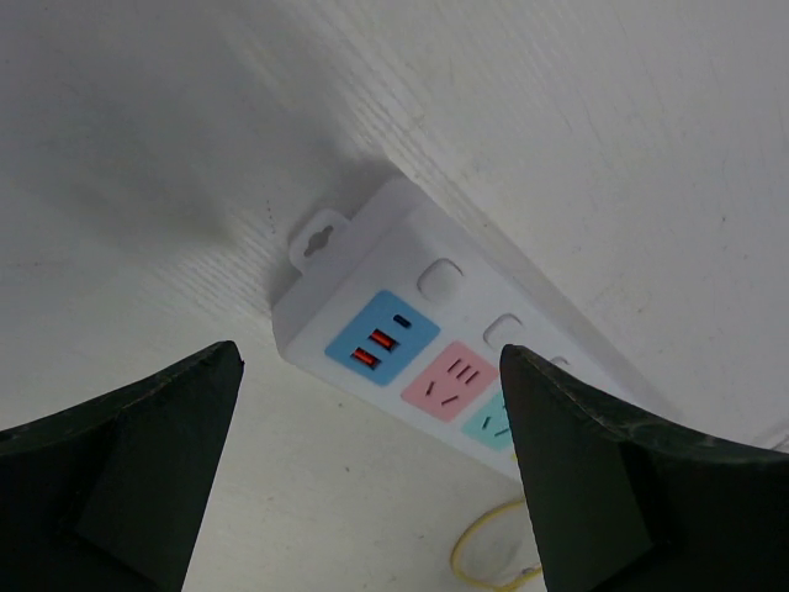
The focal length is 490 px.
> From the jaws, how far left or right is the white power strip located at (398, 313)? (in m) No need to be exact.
Close to 0.01 m right.
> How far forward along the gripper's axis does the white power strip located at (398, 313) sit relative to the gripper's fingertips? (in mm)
29 mm.
